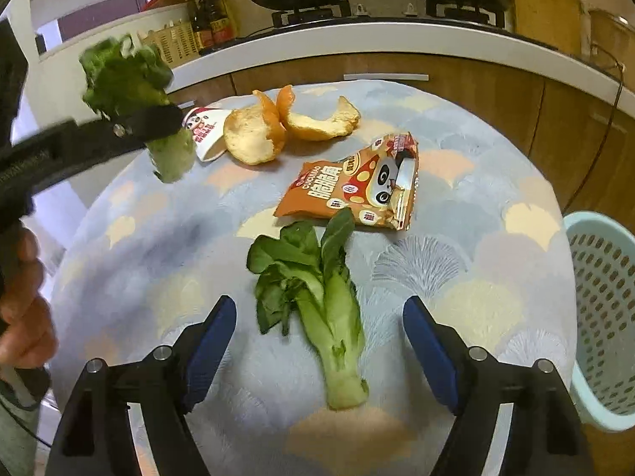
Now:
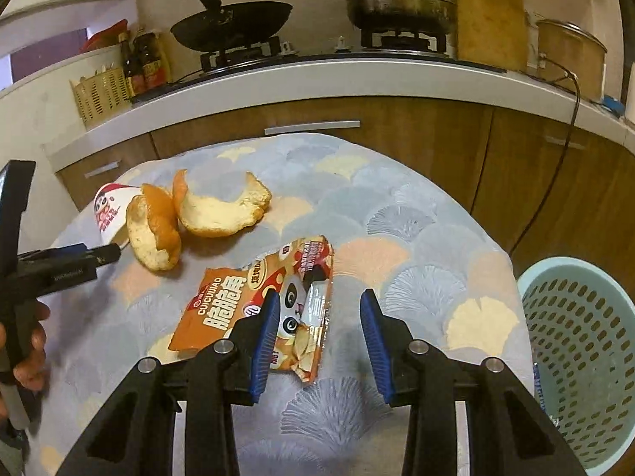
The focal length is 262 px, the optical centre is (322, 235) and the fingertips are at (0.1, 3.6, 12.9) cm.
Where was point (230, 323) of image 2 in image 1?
[331, 195]
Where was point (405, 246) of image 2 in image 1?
[471, 160]
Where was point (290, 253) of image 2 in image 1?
[382, 144]
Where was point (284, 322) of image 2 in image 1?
[377, 195]
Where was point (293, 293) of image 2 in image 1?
[386, 173]
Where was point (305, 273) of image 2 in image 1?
[397, 154]
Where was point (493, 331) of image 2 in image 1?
[540, 227]
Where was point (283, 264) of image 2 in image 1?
[376, 152]
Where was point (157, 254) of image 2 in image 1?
[257, 151]
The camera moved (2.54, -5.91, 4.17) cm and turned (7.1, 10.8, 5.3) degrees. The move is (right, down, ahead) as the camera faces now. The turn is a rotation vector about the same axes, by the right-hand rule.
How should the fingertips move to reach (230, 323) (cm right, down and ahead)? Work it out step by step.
Match in image 1: (331, 195)
Lens distortion: too large to triangulate
Depth ≈ 14.7 cm
Right of the camera ≈ -5.6 cm
Down from the camera ≈ 5.4 cm
Offset = (right, down, depth) - fingertips = (-5.6, 5.4, 14.7) - (0.1, 3.6, 12.9) = (-5.7, 1.8, 1.8) cm
Between the fingers? no
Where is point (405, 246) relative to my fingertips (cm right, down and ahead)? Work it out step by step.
Match in image 1: (471, 160)
Lens distortion: too large to triangulate
Depth ≈ 18.7 cm
Right of the camera ≈ 6.2 cm
Down from the camera ≈ 0.8 cm
Offset = (right, down, depth) - fingertips = (6.2, 0.8, 18.7) - (0.1, 3.6, 12.9) = (6.1, -2.8, 5.8) cm
Between the fingers? no
